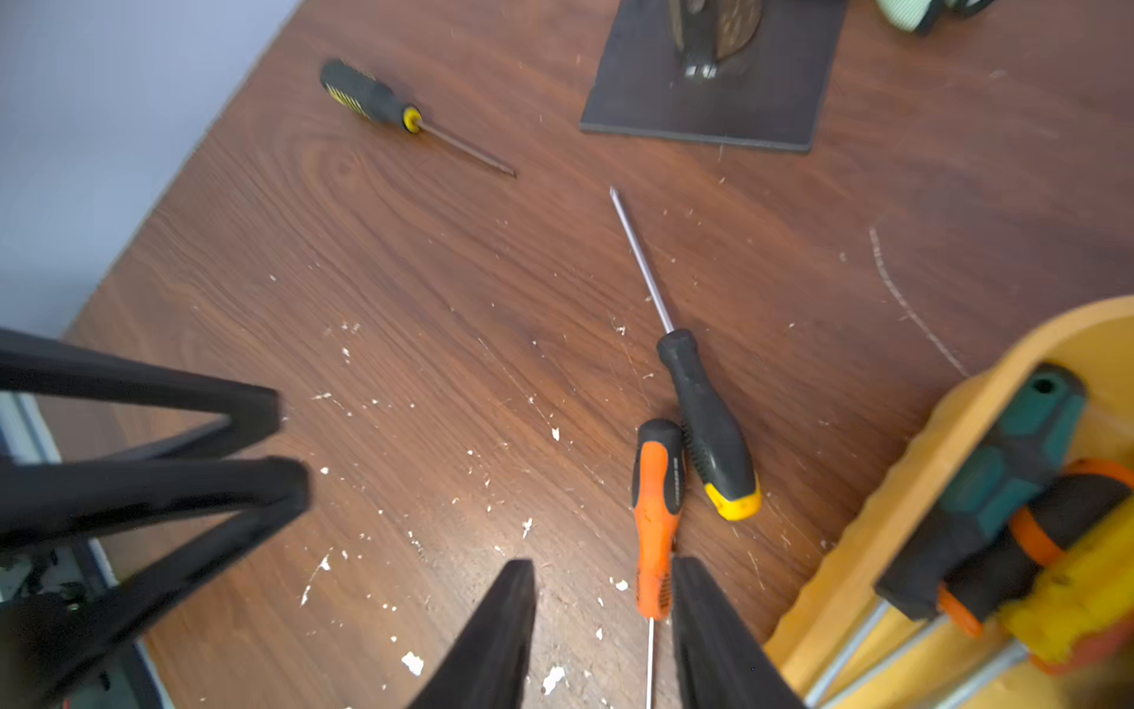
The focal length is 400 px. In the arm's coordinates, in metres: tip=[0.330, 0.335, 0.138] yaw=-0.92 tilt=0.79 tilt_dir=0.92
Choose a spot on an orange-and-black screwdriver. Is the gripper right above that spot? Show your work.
Orange-and-black screwdriver: pixel (655, 522)
Spot straight below the gripper: (639, 537)
Offset right in the image ≈ 0.008 m
Offset up in the image ≈ 0.007 m
Image right, in the arm's axes = (cos(yaw), sin(yaw)) = (cos(-0.92), sin(-0.92)) = (0.606, -0.796)
Image up, in the arm's axes = (-sin(yaw), cos(yaw)) = (0.796, 0.606)
Move = offset right * image right + offset up * image up = 0.008 * (0.606, -0.796) + 0.007 * (0.796, 0.606) = (0.010, -0.002) m
New position = tip + move = (0.330, 0.335) + (0.010, -0.002) = (0.340, 0.333) m
Distance to move = sqrt(0.010^2 + (-0.002)^2) = 0.010 m
Lined up (within 0.02 m)? 0.010 < 0.02, so yes
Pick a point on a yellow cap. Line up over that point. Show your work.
Yellow cap: pixel (741, 507)
Spot straight below the gripper: (639, 537)
Offset right in the image ≈ 0.045 m
Offset up in the image ≈ 0.013 m
Image right, in the arm's axes = (cos(yaw), sin(yaw)) = (cos(-0.92), sin(-0.92)) = (0.606, -0.796)
Image up, in the arm's axes = (-sin(yaw), cos(yaw)) = (0.796, 0.606)
Move = offset right * image right + offset up * image up = 0.045 * (0.606, -0.796) + 0.013 * (0.796, 0.606) = (0.038, -0.028) m
New position = tip + move = (0.330, 0.335) + (0.038, -0.028) = (0.368, 0.307) m
Distance to move = sqrt(0.038^2 + (-0.028)^2) = 0.047 m
Lined up already (within 0.02 m)? 0.047 >= 0.02, so no
